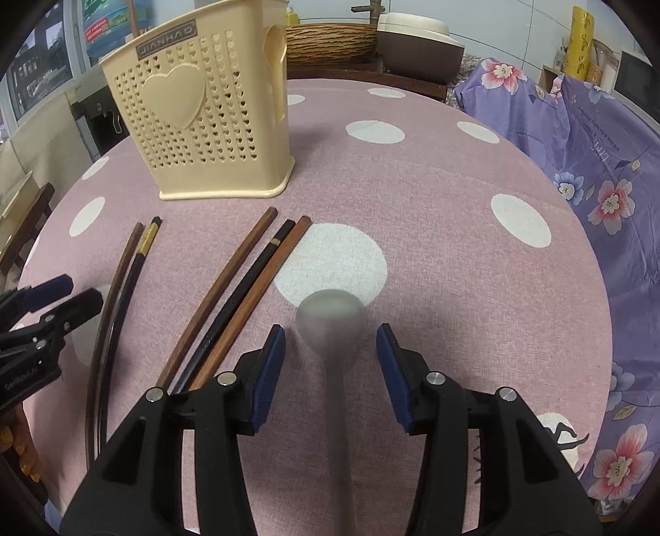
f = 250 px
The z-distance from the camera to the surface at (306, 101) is 13 inches.
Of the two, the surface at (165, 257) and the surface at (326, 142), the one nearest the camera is the surface at (165, 257).
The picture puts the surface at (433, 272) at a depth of 6 inches.
